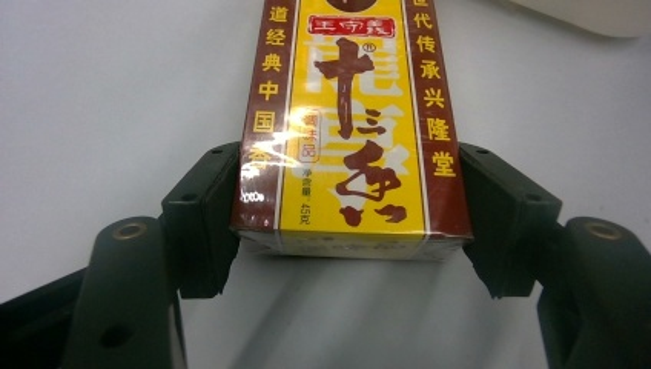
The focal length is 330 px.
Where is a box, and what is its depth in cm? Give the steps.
Location: (350, 183)
Opposite edges: (244, 129), (453, 129)
Size in pixels = 453 - 244 = 209 px
Real size ≈ 5.3 cm
Distance from the camera = focal length · real size / size in pixels = 330 · 5.3 / 209 = 8.4 cm
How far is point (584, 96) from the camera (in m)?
0.127
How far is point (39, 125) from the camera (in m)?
0.122
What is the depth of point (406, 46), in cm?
9.7
